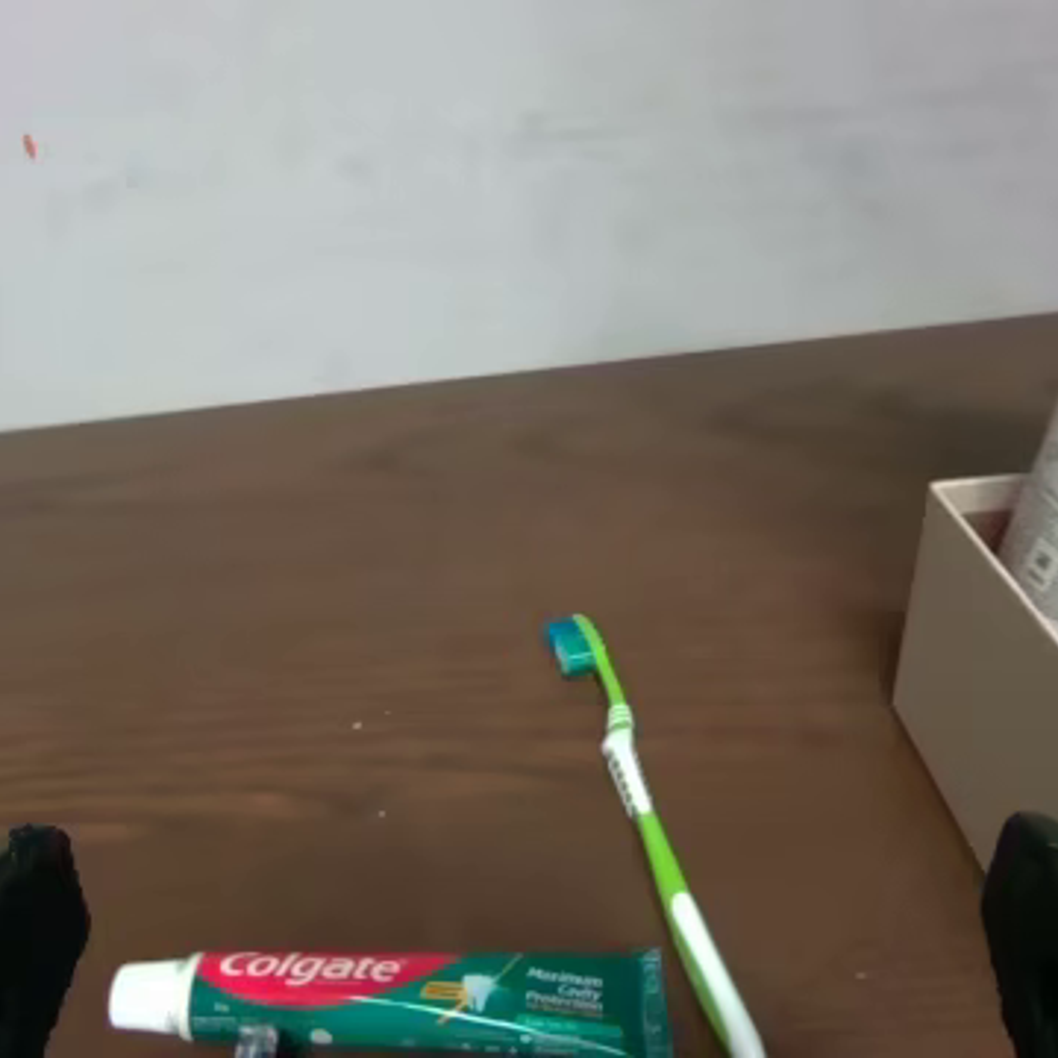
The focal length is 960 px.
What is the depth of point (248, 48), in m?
0.513
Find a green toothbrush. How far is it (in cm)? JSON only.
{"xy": [577, 645], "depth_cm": 37.5}
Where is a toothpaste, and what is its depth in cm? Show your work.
Position in the image: (506, 1000)
Endpoints: (110, 1003), (662, 1003)
Size in pixels = 662 − 110 = 552 px
True size ≈ 14.8 cm
Depth = focal length × true size / size in pixels = 960 × 14.8 / 552 = 25.7 cm
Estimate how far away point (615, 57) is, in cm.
53.1
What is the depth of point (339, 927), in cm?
28.7
